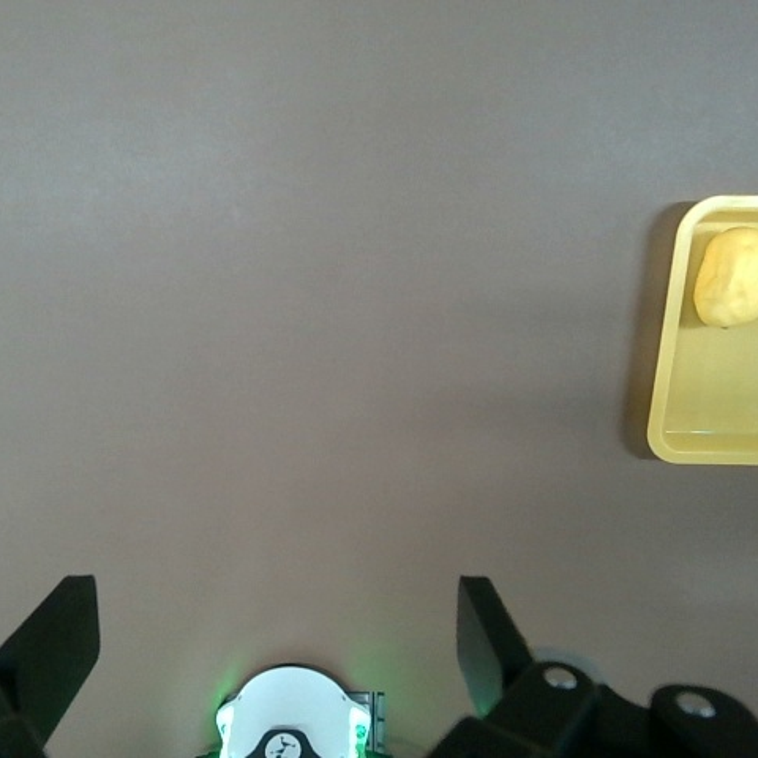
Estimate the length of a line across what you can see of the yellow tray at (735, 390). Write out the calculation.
True span: about 26.1 cm
Edge pixels: (732, 196), (732, 463)
Span in pixels = 463 - 196 = 267 px
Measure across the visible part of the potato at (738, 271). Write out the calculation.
True span: about 9.1 cm
Edge pixels: (723, 326), (752, 227)
Span in pixels = sqrt((752 - 723)^2 + (326 - 227)^2) = 103 px
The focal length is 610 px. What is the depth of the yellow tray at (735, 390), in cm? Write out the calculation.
Distance = focal length * true span / span in pixels = 610 * 26.1 / 267 = 59.6 cm
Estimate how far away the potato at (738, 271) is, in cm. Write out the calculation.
Distance = focal length * true span / span in pixels = 610 * 9.1 / 103 = 53.9 cm
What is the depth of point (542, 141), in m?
0.569
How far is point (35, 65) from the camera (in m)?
0.578
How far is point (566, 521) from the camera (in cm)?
65.8
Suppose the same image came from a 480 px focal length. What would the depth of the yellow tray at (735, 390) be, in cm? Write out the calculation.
Distance = focal length * true span / span in pixels = 480 * 26.1 / 267 = 46.9 cm
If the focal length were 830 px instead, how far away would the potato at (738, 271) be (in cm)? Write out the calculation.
Distance = focal length * true span / span in pixels = 830 * 9.1 / 103 = 73.3 cm
